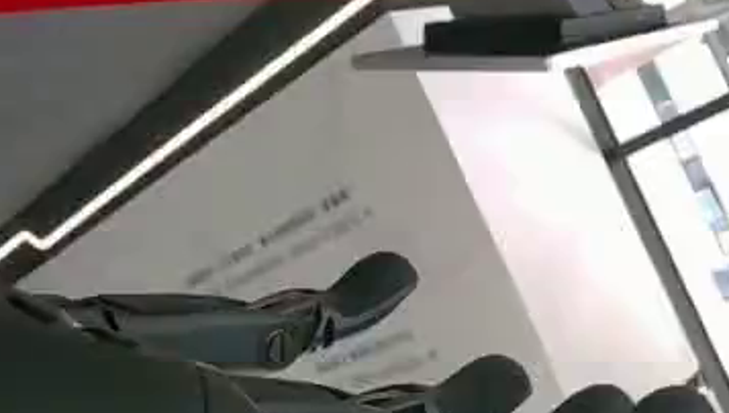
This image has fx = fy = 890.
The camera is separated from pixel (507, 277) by 2.944 m.
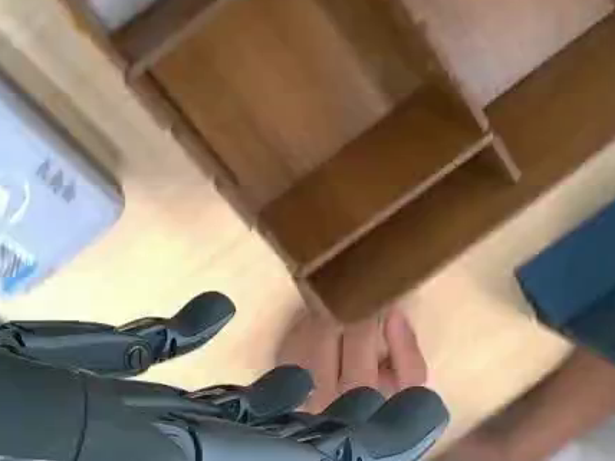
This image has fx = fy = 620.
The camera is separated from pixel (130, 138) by 0.331 m.
